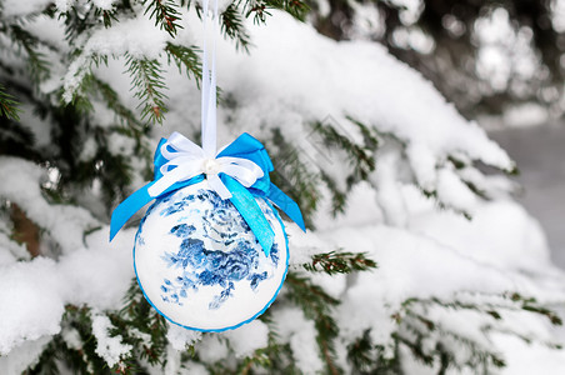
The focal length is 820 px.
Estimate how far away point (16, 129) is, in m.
0.589
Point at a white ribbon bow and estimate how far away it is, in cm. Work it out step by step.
Location: (200, 165)
Opposite edges: (164, 164), (263, 174)
Size in the image = √((263 - 164)² + (174 - 164)²) = 100 px
Physical size ≈ 5.3 cm
Depth = focal length × physical size / size in the image = 820 × 5.3 / 100 = 43.5 cm
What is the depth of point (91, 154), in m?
0.585
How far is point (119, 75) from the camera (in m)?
0.553
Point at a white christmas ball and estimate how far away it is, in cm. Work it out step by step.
Location: (208, 260)
Opposite edges: (139, 226), (276, 294)
Size in the image = √((276 - 139)² + (294 - 226)²) = 153 px
Physical size ≈ 7.9 cm
Depth = focal length × physical size / size in the image = 820 × 7.9 / 153 = 42.3 cm
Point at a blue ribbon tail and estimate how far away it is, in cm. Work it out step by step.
Location: (250, 213)
Opposite edges: (224, 174), (271, 248)
Size in the image = √((271 - 224)² + (248 - 174)²) = 88 px
Physical size ≈ 4.5 cm
Depth = focal length × physical size / size in the image = 820 × 4.5 / 88 = 41.9 cm
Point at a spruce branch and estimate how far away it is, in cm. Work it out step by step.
Location: (339, 263)
Opposite edges: (303, 265), (375, 263)
Size in the image = √((375 - 303)² + (265 - 263)²) = 72 px
Physical size ≈ 4.2 cm
Depth = focal length × physical size / size in the image = 820 × 4.2 / 72 = 47.8 cm
